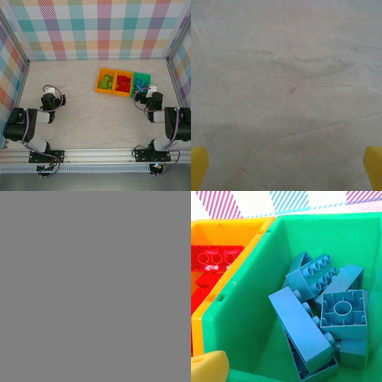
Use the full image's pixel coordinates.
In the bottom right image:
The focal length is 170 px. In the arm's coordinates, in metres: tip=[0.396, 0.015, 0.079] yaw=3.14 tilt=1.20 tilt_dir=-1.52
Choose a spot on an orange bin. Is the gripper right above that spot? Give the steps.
Orange bin: at (238, 227)
Spot straight below the gripper: (316, 373)
Gap right in the picture: about -0.086 m
Gap up in the picture: about 0.161 m
Picture right, in the arm's axes = (cos(yaw), sin(yaw)) = (cos(3.14), sin(3.14)) = (-1.000, 0.002)
Picture up, in the arm's axes = (-sin(yaw), cos(yaw)) = (-0.002, -1.000)
Move = gap right * picture right + gap up * picture up = -0.086 * (-1.000, 0.002) + 0.161 * (-0.002, -1.000) = (0.086, -0.161) m
Target = tip + move = (0.396, 0.015) + (0.086, -0.161) = (0.482, -0.146) m
Distance to move = sqrt(0.086^2 + (-0.161)^2) = 0.183 m
Lined up (within 0.02 m)? 0.183 >= 0.02, so no
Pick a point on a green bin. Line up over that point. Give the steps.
Green bin: at (328, 217)
Spot straight below the gripper: (316, 373)
Gap right in the picture: about 0.023 m
Gap up in the picture: about 0.145 m
Picture right, in the arm's axes = (cos(yaw), sin(yaw)) = (cos(3.14), sin(3.14)) = (-1.000, 0.002)
Picture up, in the arm's axes = (-sin(yaw), cos(yaw)) = (-0.002, -1.000)
Move = gap right * picture right + gap up * picture up = 0.023 * (-1.000, 0.002) + 0.145 * (-0.002, -1.000) = (-0.023, -0.145) m
Target = tip + move = (0.396, 0.015) + (-0.023, -0.145) = (0.373, -0.130) m
Distance to move = sqrt((-0.023)^2 + (-0.145)^2) = 0.147 m
Lined up already (within 0.02 m)? 0.147 >= 0.02, so no
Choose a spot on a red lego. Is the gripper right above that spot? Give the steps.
Red lego: at (215, 258)
Spot straight below the gripper: (316, 373)
Gap right in the picture: about -0.110 m
Gap up in the picture: about 0.126 m
Picture right, in the arm's axes = (cos(yaw), sin(yaw)) = (cos(3.14), sin(3.14)) = (-1.000, 0.002)
Picture up, in the arm's axes = (-sin(yaw), cos(yaw)) = (-0.002, -1.000)
Move = gap right * picture right + gap up * picture up = -0.110 * (-1.000, 0.002) + 0.126 * (-0.002, -1.000) = (0.110, -0.126) m
Target = tip + move = (0.396, 0.015) + (0.110, -0.126) = (0.506, -0.111) m
Distance to move = sqrt(0.110^2 + (-0.126)^2) = 0.167 m
Lined up (within 0.02 m)? 0.167 >= 0.02, so no
